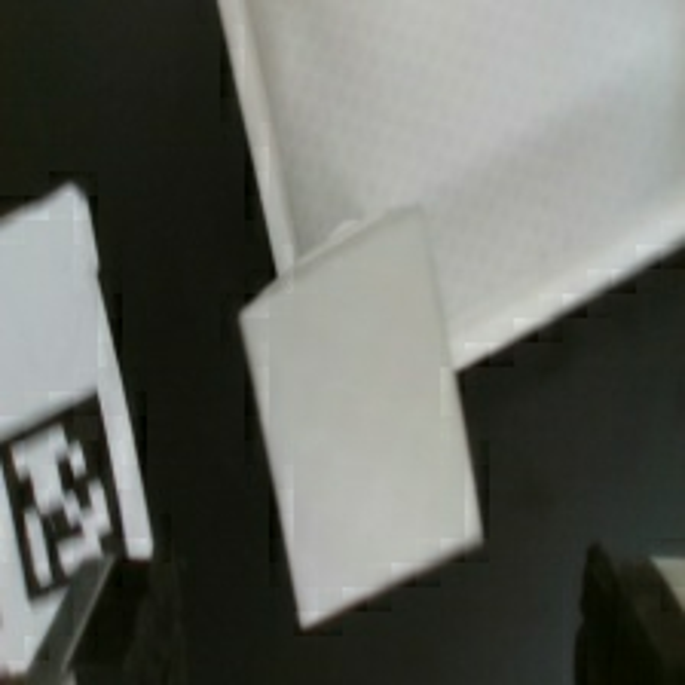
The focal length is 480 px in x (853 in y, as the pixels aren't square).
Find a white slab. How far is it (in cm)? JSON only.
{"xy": [362, 414], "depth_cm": 7.7}
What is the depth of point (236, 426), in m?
0.21
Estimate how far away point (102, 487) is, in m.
0.21
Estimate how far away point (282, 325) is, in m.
0.08
